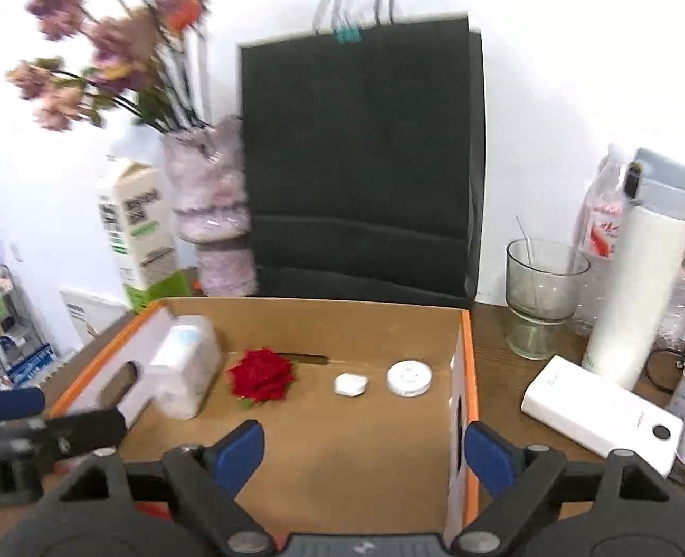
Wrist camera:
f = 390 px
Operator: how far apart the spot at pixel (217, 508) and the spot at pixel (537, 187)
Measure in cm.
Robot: 44.0
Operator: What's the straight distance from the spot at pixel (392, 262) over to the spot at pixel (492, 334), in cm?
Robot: 14.2
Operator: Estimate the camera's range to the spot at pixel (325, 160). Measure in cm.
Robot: 38.0
